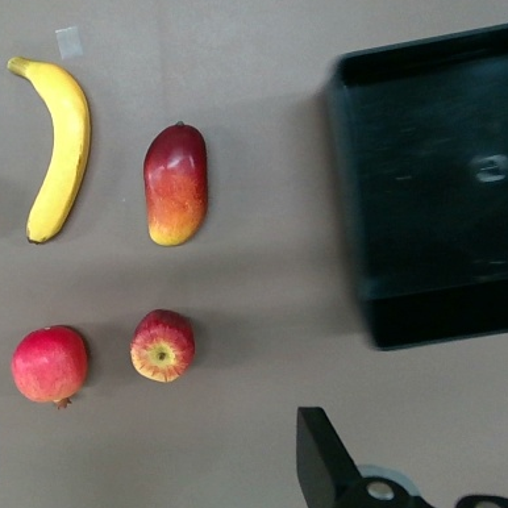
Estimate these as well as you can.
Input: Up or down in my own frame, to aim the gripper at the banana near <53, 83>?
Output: Up
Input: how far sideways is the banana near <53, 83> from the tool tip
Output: Left by 11.7 centimeters
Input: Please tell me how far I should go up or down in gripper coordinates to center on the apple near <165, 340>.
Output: Down by 8.0 centimeters
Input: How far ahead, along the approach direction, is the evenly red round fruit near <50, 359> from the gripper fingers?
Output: 34.6 centimeters
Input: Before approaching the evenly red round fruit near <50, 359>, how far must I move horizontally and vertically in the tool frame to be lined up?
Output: Left by 12.4 centimeters, down by 10.3 centimeters
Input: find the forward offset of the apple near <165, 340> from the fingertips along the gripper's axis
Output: 34.1 centimeters
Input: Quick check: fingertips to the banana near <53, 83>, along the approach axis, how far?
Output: 35.5 centimeters
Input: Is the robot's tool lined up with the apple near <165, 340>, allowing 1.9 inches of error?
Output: Nope
